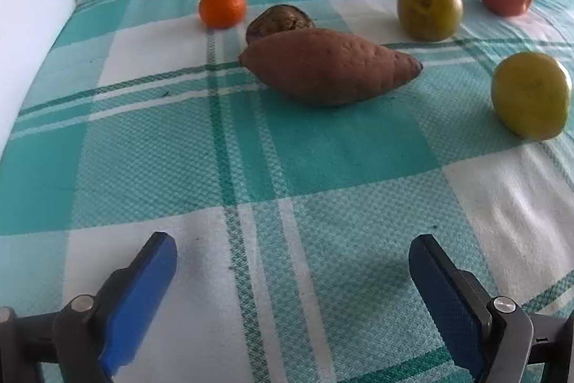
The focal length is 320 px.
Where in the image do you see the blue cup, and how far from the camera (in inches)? Not visible
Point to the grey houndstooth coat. Grey houndstooth coat not found
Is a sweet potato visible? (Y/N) Y
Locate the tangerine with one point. 222,7
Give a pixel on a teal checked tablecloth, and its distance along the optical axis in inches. 294,168, 6 inches
